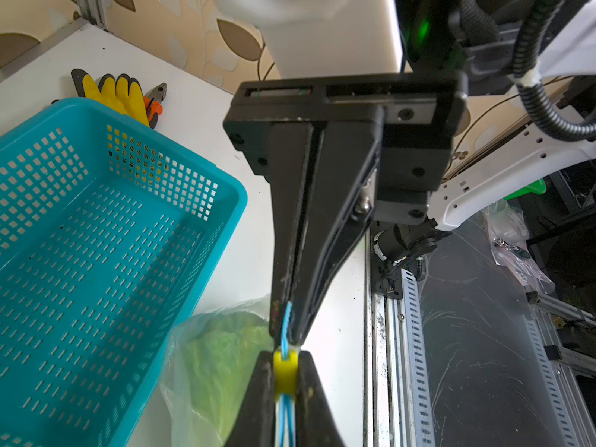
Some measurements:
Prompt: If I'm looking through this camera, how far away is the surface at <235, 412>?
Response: 28.7 centimeters.

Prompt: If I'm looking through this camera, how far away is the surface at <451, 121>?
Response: 10.7 centimeters.

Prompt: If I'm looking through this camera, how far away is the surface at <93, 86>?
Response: 39.7 centimeters.

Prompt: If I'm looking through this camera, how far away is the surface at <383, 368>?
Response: 43.4 centimeters.

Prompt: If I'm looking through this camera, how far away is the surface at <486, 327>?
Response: 58.3 centimeters.

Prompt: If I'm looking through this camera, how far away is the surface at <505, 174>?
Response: 35.9 centimeters.

